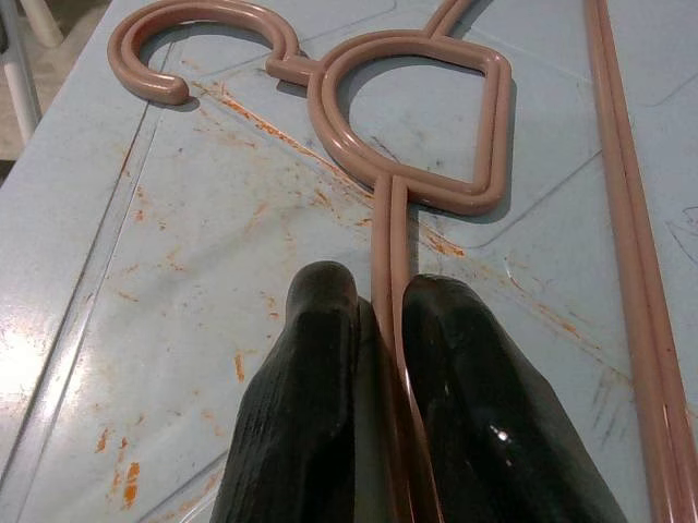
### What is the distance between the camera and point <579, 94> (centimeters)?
16.8 cm

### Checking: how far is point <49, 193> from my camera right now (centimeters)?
12.1 cm

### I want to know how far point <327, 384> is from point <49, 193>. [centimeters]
10.4 cm

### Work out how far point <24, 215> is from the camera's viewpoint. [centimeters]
11.6 cm

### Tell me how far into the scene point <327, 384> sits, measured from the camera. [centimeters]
6.3 cm

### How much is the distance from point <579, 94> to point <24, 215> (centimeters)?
18.7 cm

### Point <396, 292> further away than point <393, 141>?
no

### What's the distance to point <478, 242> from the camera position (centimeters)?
12.5 cm

